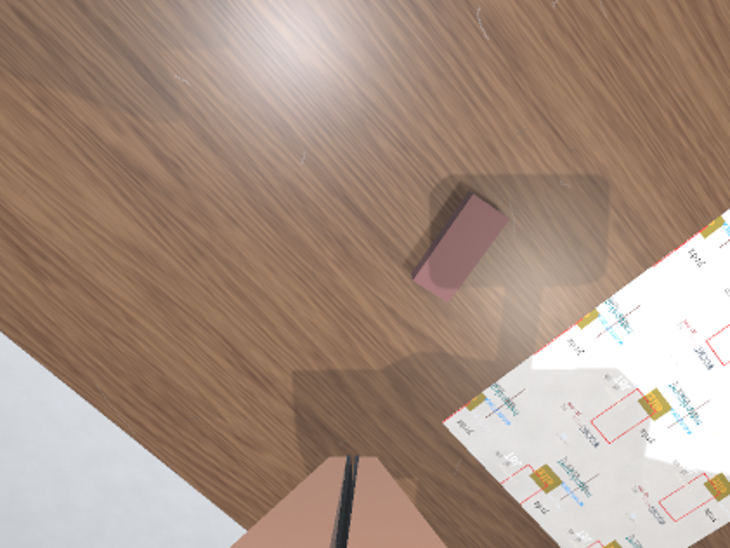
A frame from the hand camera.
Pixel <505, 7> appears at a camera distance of 0.302m.
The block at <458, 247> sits 0.323m from the camera.
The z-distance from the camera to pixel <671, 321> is 0.351m.
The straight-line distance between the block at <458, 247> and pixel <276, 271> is 0.111m.
